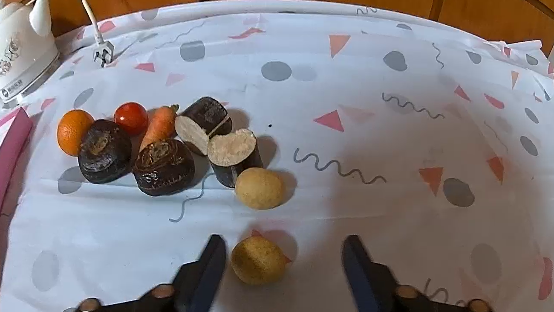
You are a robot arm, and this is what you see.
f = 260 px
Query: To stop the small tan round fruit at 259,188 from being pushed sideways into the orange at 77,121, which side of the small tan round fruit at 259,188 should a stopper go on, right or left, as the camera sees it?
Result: left
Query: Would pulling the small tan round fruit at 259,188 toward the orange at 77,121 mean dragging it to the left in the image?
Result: yes
